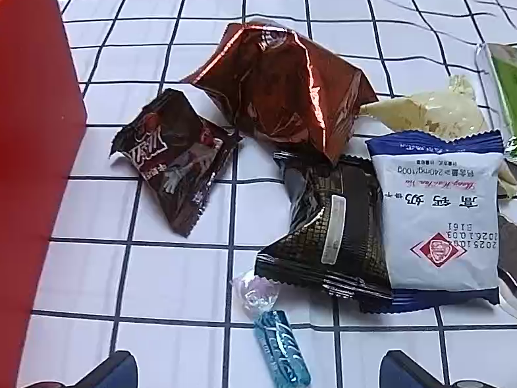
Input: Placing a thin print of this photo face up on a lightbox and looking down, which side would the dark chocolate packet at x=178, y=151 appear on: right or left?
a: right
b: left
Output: b
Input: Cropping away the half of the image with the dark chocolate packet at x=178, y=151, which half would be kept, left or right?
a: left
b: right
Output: b
